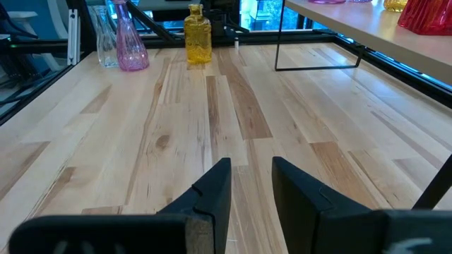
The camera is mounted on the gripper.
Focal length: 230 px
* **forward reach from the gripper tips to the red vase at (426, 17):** 0.140 m.
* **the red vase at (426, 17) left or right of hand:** Right.
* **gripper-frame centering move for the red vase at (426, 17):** 0.172 m to the right; 0.078 m up.
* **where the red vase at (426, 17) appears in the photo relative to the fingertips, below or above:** Above.
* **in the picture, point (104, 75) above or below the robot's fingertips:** Above.
